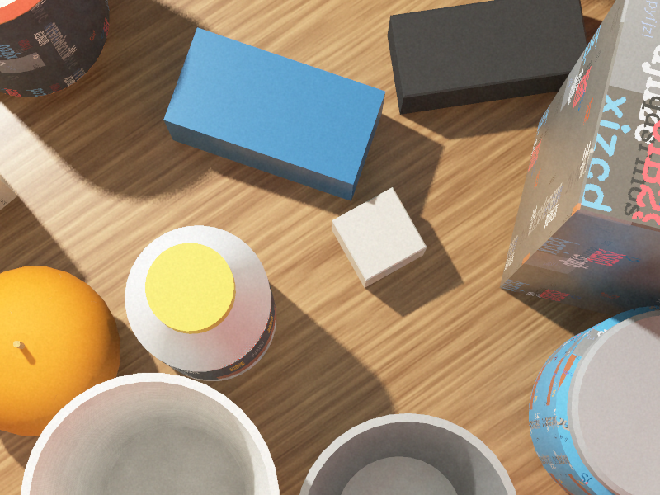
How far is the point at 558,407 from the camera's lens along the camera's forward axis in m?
0.61

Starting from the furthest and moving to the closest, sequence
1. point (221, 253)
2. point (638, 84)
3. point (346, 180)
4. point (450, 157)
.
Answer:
point (450, 157) > point (346, 180) > point (221, 253) > point (638, 84)

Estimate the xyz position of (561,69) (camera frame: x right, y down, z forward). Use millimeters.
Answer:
(92, -70, 678)

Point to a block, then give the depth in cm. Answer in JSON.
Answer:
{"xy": [274, 114], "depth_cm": 66.7}

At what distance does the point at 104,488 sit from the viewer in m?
0.68

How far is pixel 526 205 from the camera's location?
0.67 metres

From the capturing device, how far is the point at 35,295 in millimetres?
644

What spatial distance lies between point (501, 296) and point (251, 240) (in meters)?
0.10

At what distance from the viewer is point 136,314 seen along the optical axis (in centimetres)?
60.7

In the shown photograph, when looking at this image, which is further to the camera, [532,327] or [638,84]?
[532,327]

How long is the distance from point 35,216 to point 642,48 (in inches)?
11.88

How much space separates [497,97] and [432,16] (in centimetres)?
4.8

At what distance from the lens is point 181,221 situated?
70.4 cm

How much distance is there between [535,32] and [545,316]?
11.5 centimetres

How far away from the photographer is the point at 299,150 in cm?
66.5

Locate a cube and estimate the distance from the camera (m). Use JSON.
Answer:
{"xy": [378, 237], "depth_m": 0.676}

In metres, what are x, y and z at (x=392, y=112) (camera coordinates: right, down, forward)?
(0.026, -0.056, 0.710)

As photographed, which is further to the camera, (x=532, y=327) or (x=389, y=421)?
(x=532, y=327)

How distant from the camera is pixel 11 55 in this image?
0.64m
